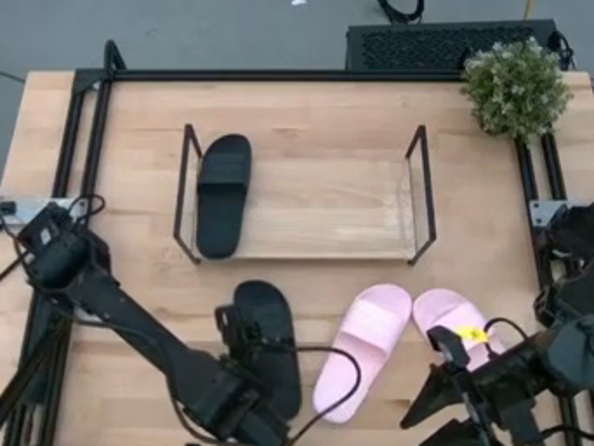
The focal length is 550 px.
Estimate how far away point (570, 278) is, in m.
0.656
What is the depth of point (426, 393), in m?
0.620
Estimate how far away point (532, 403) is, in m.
0.606
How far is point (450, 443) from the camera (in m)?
0.601
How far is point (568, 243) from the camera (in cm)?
90.0
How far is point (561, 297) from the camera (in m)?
0.649
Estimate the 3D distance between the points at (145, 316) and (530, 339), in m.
0.450
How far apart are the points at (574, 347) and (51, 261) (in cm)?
59.7
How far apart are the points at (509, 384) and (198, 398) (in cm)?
34.2
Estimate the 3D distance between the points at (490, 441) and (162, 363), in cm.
38.2
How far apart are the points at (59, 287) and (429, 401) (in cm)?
45.8
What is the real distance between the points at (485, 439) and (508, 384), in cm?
8.0
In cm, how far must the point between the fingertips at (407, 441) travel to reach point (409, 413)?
2.9
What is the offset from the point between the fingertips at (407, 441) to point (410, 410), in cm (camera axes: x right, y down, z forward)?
0.5, -3.0, 0.8
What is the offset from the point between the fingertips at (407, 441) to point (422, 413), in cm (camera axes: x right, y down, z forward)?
1.6, -3.3, -0.5
